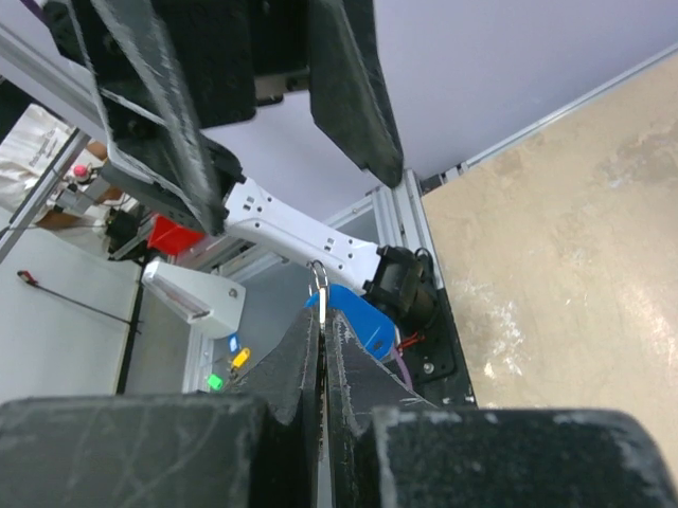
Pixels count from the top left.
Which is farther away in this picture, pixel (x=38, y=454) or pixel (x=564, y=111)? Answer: Pixel (x=564, y=111).
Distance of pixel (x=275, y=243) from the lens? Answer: 54.1 cm.
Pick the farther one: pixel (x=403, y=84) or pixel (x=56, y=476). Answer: Pixel (x=403, y=84).
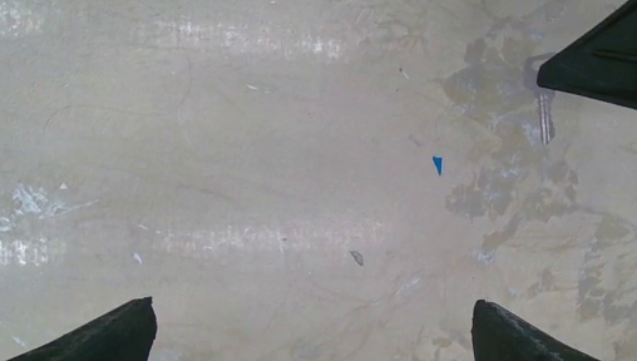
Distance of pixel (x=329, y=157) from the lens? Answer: 35.9 cm.
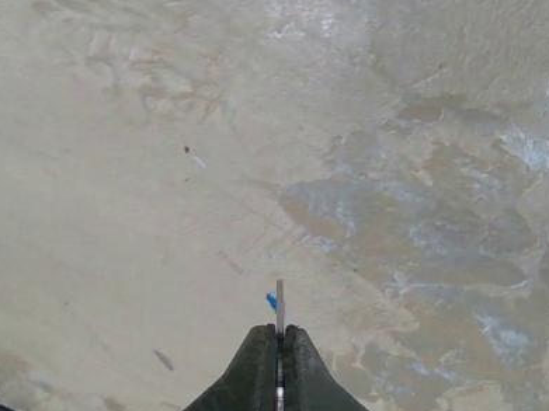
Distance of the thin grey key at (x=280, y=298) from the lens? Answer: 23.6 cm.
